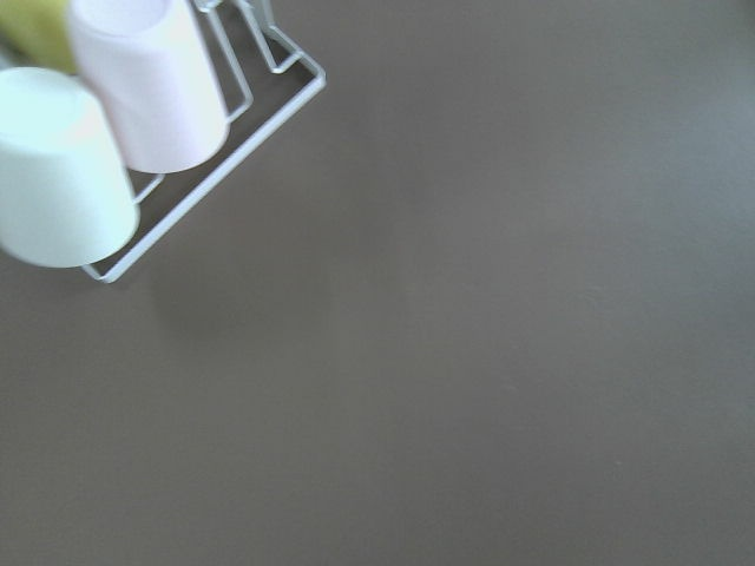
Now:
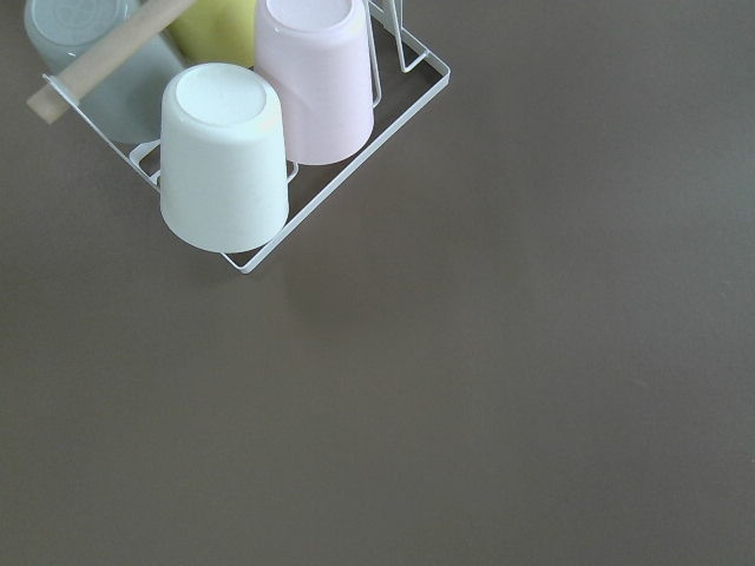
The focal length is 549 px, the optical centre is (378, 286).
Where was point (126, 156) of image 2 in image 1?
out of view
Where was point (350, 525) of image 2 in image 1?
out of view
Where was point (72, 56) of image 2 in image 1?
out of view
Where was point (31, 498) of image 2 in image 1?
out of view
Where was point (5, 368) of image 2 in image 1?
out of view
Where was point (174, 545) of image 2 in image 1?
out of view
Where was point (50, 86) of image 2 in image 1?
out of view
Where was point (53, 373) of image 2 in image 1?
out of view
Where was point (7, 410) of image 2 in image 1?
out of view
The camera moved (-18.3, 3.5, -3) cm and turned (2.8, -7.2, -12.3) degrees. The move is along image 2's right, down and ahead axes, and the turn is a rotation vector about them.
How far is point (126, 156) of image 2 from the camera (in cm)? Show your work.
Same point in image 1: out of view, so can't triangulate
Estimated depth ≈ 38.1 cm
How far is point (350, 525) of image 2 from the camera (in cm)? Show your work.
Same point in image 1: out of view, so can't triangulate
Estimated depth ≈ 33.9 cm
